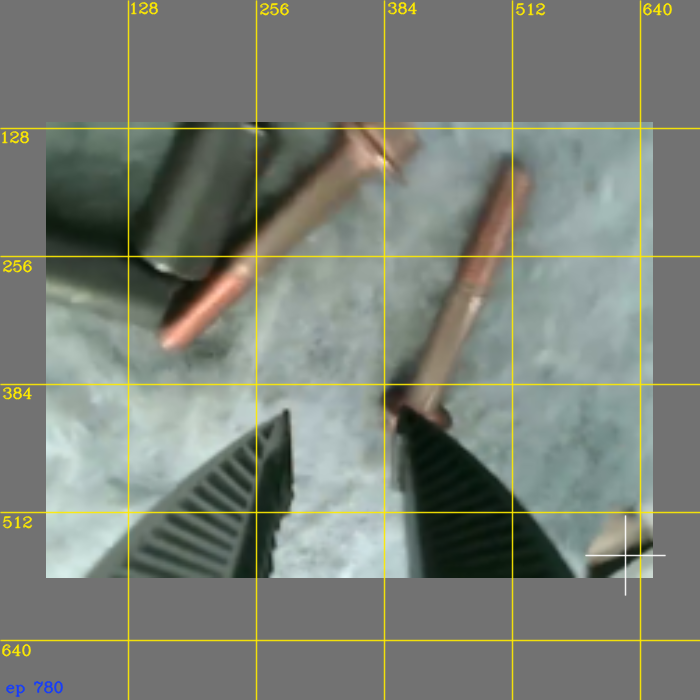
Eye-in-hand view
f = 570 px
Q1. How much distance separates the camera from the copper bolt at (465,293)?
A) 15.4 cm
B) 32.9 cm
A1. A) 15.4 cm

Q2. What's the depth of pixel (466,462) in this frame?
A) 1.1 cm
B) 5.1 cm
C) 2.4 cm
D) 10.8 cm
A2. D) 10.8 cm

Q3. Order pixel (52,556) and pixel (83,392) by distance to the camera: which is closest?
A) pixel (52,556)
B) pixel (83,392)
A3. B) pixel (83,392)

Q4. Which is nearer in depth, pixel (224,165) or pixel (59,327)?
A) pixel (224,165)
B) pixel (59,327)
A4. A) pixel (224,165)

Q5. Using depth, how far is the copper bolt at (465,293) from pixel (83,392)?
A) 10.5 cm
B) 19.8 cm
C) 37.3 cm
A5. A) 10.5 cm

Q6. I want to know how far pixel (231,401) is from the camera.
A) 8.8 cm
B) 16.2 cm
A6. B) 16.2 cm

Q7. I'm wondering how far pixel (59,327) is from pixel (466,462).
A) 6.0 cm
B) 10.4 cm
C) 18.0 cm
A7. B) 10.4 cm

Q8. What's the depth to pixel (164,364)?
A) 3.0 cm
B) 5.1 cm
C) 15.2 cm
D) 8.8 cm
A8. C) 15.2 cm

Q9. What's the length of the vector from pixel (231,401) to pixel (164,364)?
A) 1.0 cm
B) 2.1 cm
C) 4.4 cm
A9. B) 2.1 cm

